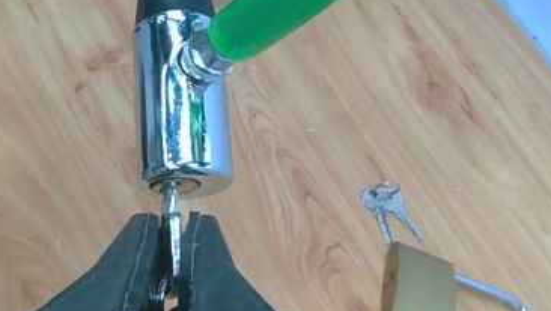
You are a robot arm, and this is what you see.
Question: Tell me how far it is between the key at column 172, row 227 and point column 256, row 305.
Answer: 4.3 centimetres

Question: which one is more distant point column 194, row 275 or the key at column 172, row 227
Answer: the key at column 172, row 227

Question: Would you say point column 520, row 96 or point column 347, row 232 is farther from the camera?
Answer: point column 520, row 96

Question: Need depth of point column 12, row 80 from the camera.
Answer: 41.1 centimetres

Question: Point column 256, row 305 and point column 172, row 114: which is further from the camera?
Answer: point column 172, row 114

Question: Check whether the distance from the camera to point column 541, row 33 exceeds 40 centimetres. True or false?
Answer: true

